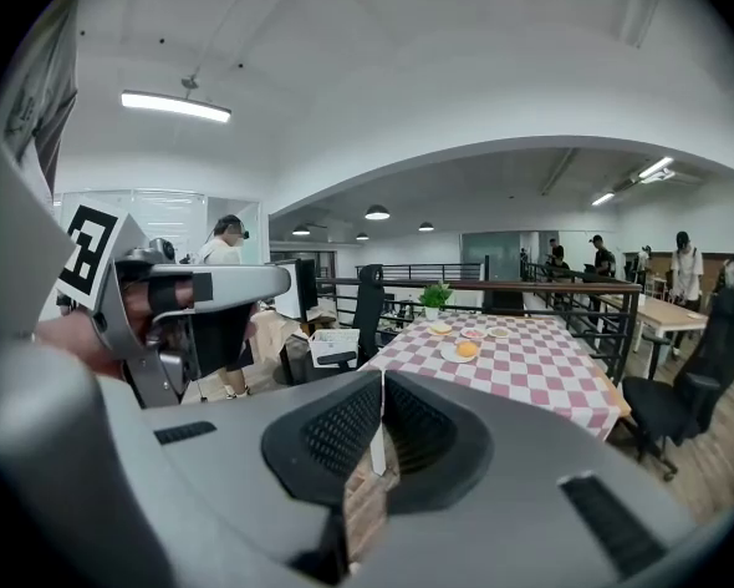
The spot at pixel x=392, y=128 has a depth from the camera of 1.5m.
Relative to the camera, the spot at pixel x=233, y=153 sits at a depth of 2.3m.
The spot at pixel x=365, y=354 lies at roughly 1.4m from the camera.
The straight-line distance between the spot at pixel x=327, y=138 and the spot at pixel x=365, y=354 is 2.7m.
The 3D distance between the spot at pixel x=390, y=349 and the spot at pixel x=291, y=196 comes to 2.8m.
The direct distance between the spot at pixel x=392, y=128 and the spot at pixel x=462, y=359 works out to 2.1m.
